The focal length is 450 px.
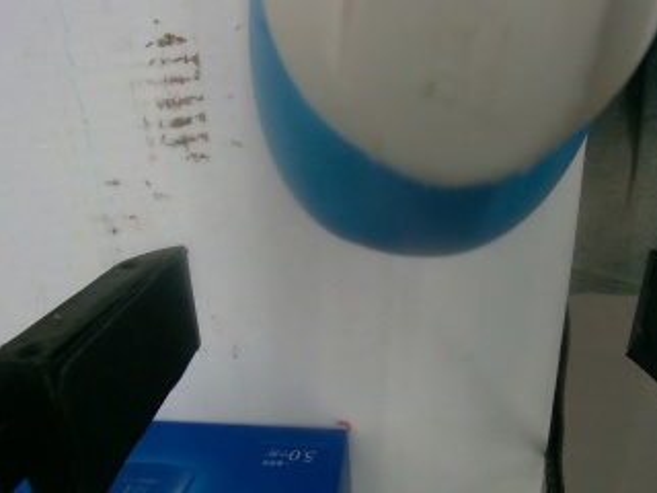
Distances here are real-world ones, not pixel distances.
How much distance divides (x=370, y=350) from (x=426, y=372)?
0.134 ft

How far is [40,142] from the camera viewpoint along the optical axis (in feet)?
0.951

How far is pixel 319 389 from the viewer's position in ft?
1.028

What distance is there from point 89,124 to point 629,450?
122.4 centimetres

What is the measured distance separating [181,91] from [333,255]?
0.132 m

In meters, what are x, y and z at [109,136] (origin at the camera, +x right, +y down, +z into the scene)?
(-0.132, -0.067, 0.282)

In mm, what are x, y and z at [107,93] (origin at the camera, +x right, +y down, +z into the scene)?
(-130, -91, 274)

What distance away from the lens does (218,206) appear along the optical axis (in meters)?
0.285

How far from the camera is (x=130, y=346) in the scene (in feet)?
0.245

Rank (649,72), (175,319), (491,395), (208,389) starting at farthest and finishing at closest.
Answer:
(649,72)
(208,389)
(491,395)
(175,319)

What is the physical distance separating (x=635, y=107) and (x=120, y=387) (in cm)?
42.6

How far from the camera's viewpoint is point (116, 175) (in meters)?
0.289

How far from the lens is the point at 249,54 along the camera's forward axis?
250 mm

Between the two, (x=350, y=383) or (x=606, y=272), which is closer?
(x=350, y=383)

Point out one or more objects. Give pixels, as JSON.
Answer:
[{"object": "blue shoulder", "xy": [395, 212]}, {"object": "cap", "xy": [446, 85]}]

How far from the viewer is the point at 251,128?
0.877 feet

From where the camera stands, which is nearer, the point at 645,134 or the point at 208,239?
the point at 208,239

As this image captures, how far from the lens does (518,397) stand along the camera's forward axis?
0.292 m
